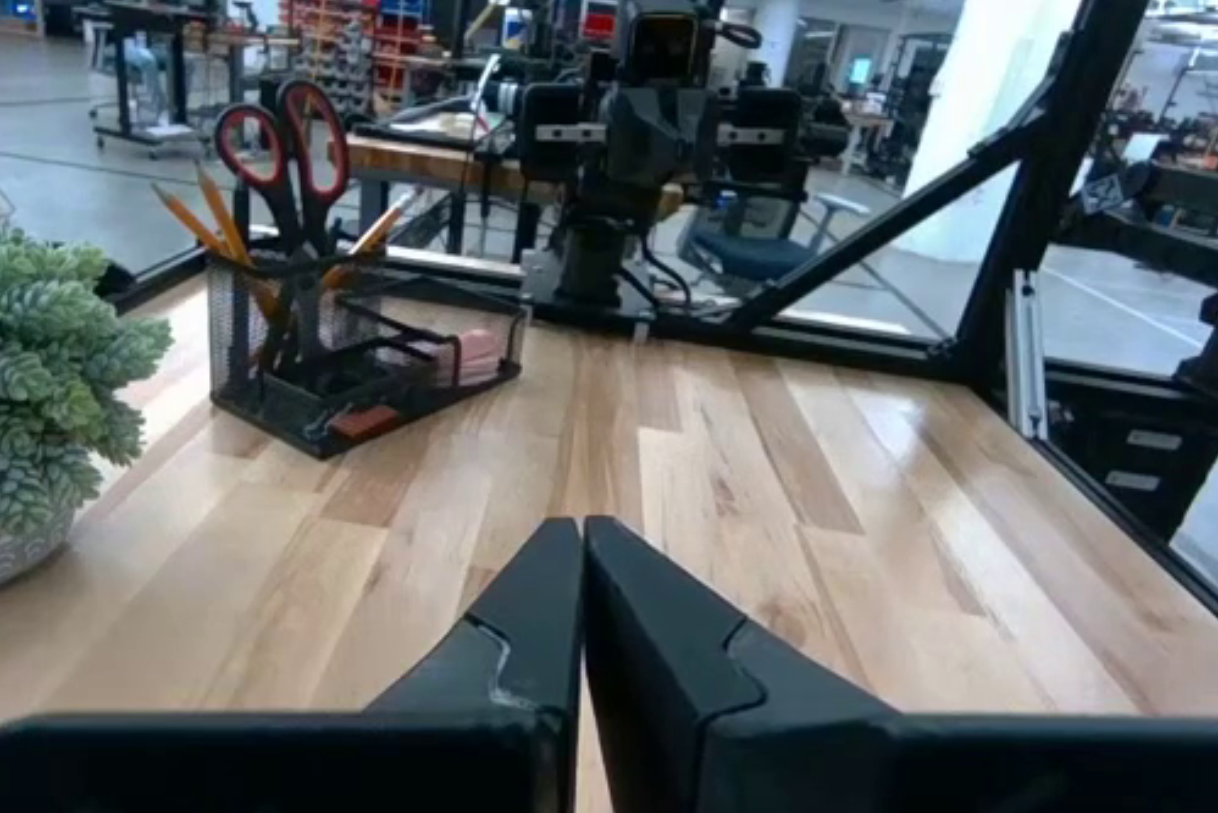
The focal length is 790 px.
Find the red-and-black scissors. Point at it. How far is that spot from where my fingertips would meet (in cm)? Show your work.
Where the fingertips would meet: pixel (596, 560), depth ≈ 11.0 cm
Red-and-black scissors: pixel (264, 137), depth ≈ 47.2 cm
Ahead = object depth − fingertip depth = 47.2 − 11.0 = 36.2 cm
Right of the fingertips ≈ -16.5 cm
Down from the fingertips ≈ -18.9 cm
Distance = √(ahead² + right² + down²) = √(36.2² + (-16.5)² + (-18.9)²) = 44.0 cm
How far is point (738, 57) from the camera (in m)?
0.576
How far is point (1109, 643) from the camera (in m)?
0.394
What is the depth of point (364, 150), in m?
1.666
